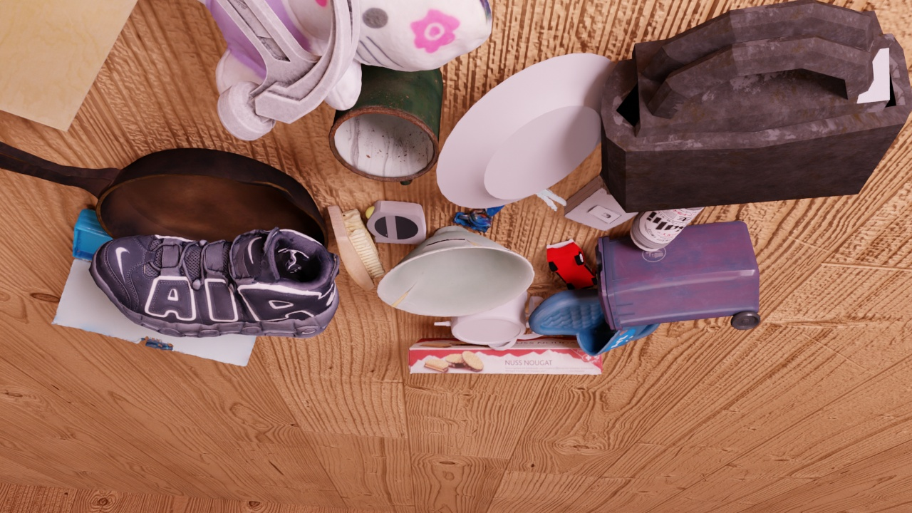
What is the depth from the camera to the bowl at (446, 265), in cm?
72.9
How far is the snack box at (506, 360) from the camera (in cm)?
94.5
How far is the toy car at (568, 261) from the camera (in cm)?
77.3
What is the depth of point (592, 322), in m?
0.793
